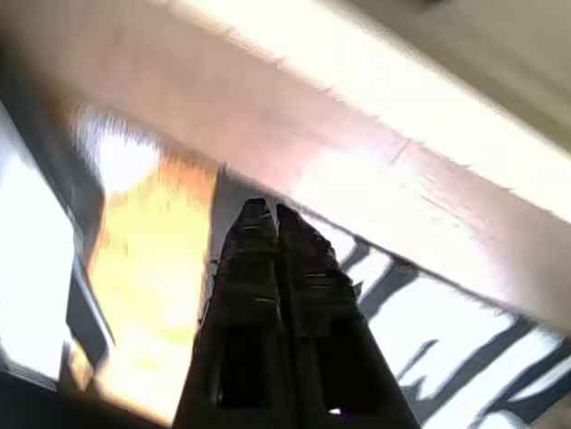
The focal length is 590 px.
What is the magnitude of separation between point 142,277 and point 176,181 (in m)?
0.126

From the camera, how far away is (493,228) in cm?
74.9

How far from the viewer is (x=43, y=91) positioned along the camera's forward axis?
62.5 centimetres

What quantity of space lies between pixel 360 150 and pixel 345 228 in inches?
3.78

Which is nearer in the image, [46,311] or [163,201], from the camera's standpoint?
[46,311]

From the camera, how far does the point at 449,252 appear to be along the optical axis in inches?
29.73

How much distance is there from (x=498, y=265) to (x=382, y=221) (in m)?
0.165

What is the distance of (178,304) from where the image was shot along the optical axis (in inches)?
28.15

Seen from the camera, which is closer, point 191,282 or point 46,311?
point 46,311

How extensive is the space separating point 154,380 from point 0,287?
0.358 meters

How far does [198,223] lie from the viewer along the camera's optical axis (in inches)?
27.32

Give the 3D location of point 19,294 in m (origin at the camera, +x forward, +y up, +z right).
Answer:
(0.440, -0.063, -0.209)

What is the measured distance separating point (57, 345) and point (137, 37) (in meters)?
0.323

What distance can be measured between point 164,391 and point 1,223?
0.416m

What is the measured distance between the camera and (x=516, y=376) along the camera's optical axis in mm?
838

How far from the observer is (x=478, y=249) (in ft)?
2.486

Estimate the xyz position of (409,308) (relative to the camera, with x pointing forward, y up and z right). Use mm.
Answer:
(767, -121, 155)

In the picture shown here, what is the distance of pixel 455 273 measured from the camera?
0.766m

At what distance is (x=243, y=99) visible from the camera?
0.647 meters

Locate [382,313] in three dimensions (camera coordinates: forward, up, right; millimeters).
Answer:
(765, -127, 121)
